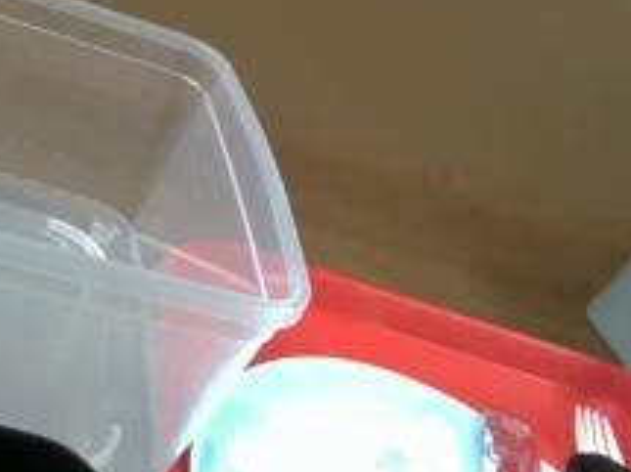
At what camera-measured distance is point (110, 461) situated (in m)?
0.289

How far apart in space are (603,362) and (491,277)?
0.092 m

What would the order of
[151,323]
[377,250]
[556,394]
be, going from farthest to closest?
[377,250] → [556,394] → [151,323]

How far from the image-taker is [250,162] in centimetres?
33.0

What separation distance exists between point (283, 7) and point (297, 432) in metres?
0.315

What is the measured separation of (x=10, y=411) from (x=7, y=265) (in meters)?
0.057

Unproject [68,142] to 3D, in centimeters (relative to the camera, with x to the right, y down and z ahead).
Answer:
(-11.0, -4.2, 41.5)

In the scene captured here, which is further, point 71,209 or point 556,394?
point 556,394

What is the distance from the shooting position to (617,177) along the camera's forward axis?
0.748m

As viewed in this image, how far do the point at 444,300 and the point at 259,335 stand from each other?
29.9 centimetres

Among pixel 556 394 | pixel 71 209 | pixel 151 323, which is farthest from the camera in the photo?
pixel 556 394

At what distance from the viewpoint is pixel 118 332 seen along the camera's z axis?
0.258 metres

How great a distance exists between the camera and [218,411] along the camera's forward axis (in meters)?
0.357

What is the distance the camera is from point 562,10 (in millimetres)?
658

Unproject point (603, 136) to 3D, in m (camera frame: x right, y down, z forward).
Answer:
(0.194, -0.072, 0.722)

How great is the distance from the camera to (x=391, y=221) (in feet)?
1.994

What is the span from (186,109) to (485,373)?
0.206 metres

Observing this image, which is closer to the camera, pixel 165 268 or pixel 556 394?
pixel 165 268

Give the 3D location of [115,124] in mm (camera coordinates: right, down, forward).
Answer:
(-88, -49, 413)

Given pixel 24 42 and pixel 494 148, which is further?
pixel 494 148

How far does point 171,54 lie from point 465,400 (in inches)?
8.43

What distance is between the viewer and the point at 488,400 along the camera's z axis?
19.08 inches

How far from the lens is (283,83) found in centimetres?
64.0
